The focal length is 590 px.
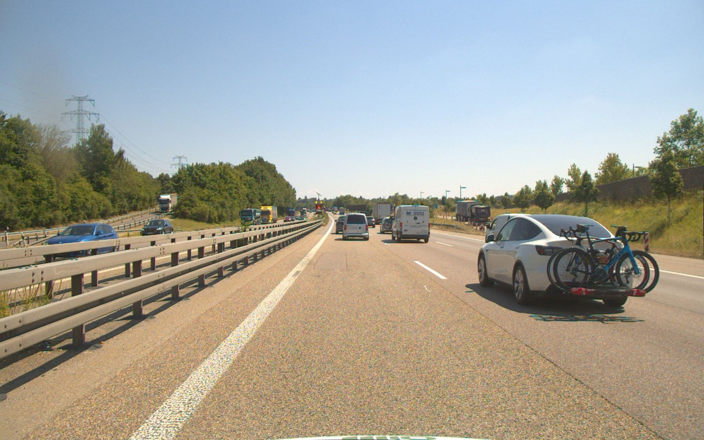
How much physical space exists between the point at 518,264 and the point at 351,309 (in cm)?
342

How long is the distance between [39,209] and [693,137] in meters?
78.1

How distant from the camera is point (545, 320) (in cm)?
914

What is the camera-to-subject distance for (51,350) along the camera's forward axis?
6736mm

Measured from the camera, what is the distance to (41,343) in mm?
5359

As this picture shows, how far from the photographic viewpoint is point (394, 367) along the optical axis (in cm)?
632

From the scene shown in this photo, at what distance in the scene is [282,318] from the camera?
29.7ft

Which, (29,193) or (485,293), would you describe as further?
(29,193)

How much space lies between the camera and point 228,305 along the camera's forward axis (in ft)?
34.2

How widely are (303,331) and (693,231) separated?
3639 cm

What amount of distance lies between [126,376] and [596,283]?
270 inches

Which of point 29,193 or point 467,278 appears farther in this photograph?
point 29,193

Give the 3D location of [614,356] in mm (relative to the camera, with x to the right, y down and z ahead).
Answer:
(2906, 1506, 6698)

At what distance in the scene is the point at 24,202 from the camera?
2755 inches

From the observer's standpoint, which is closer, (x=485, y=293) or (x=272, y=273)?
(x=485, y=293)

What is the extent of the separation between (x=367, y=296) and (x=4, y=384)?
23.1 feet

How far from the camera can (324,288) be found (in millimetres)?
12962

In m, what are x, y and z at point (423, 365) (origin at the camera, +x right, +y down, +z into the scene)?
(0.70, 1.50, 6.28)

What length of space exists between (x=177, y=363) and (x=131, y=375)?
1.92ft

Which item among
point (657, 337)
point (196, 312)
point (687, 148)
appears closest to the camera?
point (657, 337)

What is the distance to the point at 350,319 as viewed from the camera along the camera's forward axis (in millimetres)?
9113

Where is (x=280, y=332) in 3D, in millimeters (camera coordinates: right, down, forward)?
(-1052, 1494, 8040)

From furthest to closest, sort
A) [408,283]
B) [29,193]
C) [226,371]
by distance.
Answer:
[29,193]
[408,283]
[226,371]
